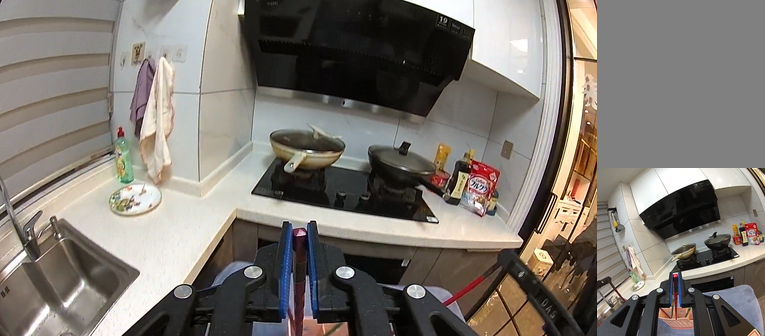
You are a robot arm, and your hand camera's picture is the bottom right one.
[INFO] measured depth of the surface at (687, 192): 0.627 m
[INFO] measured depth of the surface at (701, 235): 1.128 m
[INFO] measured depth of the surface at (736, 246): 0.821 m
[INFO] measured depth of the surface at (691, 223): 1.002 m
